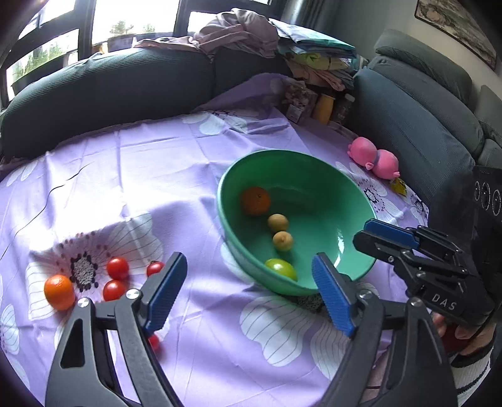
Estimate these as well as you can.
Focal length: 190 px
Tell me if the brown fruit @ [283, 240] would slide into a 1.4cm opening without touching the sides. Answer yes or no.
no
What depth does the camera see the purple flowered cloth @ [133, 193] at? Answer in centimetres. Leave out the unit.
24.1
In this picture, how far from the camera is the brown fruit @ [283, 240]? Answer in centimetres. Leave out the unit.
24.0
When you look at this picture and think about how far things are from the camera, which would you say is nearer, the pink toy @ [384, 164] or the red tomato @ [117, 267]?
red tomato
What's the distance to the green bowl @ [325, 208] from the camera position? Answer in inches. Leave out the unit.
11.6
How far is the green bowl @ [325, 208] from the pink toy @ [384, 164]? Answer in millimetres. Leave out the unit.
345
